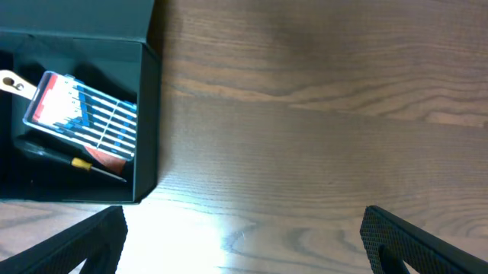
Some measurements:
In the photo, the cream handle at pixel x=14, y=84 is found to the left of the gripper.
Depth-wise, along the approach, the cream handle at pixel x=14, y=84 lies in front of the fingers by 232 mm.
